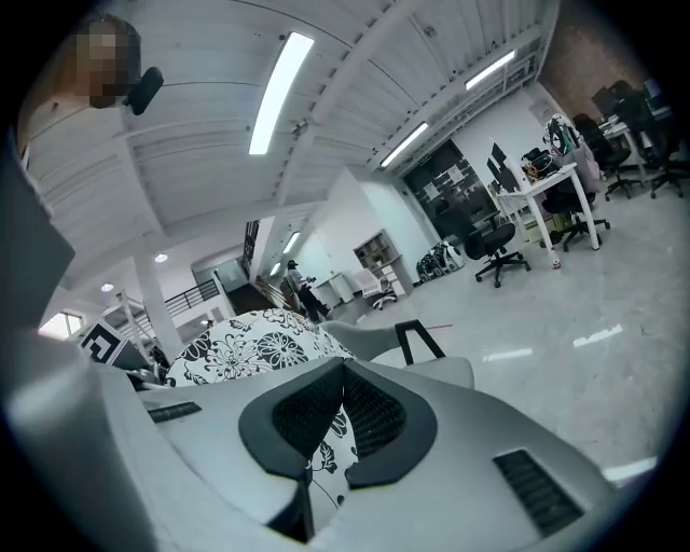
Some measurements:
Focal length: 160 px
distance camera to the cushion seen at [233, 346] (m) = 0.18
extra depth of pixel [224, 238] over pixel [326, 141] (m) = 2.97
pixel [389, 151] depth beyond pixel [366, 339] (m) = 2.22
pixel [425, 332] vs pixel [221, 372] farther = pixel [425, 332]
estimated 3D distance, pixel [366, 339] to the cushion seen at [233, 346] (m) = 0.58
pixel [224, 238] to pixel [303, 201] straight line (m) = 4.07
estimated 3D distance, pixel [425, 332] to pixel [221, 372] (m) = 0.63
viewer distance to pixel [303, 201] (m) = 3.11
